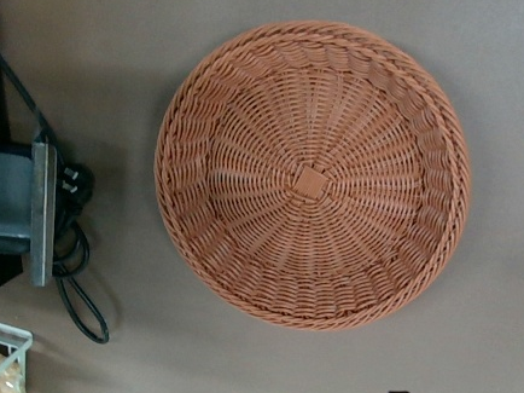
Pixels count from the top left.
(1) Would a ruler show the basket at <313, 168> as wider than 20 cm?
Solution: yes
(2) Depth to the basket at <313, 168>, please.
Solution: 46.5 cm
